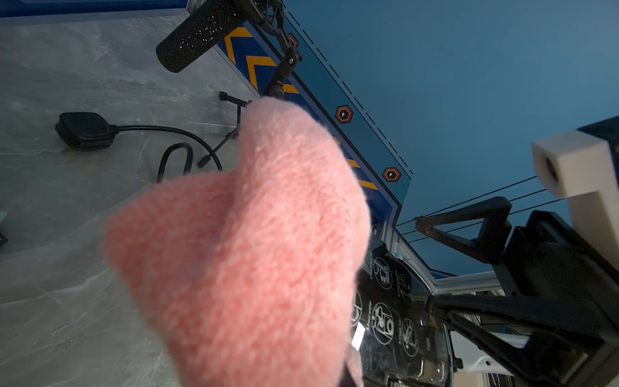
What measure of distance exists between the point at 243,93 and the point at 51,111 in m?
0.312

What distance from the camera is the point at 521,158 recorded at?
44.2cm

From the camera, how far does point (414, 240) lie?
67.3cm

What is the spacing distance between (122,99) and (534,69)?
67.3cm

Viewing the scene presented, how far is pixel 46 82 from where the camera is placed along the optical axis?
0.919 ft

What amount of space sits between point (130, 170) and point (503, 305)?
16.16 inches

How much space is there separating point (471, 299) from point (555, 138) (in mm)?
114

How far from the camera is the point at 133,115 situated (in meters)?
0.329

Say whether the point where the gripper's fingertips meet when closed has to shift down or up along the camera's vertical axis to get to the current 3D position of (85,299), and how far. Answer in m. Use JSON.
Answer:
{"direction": "down", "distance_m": 0.058}

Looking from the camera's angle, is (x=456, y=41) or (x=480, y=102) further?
(x=480, y=102)

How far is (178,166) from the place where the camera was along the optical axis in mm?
343

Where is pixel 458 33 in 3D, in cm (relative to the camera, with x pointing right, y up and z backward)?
(27.6, 25.9, -38.2)

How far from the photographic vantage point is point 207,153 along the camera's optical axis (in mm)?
382

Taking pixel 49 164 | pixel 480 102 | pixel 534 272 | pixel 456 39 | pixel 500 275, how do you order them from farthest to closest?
pixel 480 102, pixel 456 39, pixel 49 164, pixel 500 275, pixel 534 272

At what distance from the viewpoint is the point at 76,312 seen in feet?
0.726

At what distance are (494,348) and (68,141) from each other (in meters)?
0.441

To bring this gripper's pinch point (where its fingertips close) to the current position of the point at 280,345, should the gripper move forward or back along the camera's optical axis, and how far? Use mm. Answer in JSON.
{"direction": "back", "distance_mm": 53}

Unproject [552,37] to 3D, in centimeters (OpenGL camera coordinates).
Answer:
(39.4, 22.5, -34.1)

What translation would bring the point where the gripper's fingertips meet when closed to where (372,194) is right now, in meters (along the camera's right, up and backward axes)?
(0.206, 0.039, -0.543)

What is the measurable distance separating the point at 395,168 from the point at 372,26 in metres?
0.305

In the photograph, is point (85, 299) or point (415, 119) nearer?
point (85, 299)

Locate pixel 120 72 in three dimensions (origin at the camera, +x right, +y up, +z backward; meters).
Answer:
(-0.290, 0.175, -0.344)

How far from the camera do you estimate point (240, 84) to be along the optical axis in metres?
0.504

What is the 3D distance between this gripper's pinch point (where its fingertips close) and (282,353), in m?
0.057

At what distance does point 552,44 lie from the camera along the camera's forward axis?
0.345 metres

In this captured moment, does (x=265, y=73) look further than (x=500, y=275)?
Yes

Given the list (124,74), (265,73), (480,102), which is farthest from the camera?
(265,73)
